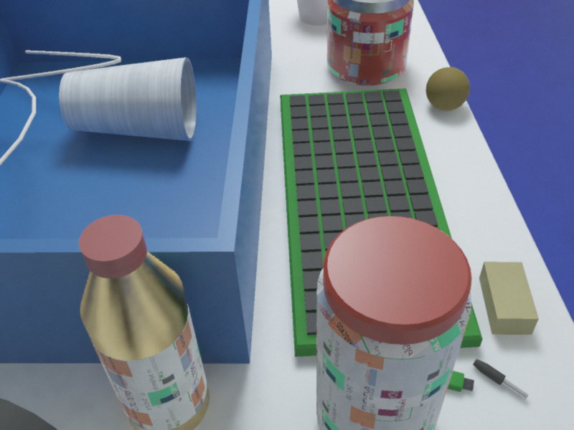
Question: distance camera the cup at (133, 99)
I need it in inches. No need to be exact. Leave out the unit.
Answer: 22

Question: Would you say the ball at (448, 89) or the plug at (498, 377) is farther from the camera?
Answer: ball

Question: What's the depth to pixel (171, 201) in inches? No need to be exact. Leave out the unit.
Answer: 22

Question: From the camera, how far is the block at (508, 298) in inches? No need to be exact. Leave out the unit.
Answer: 17

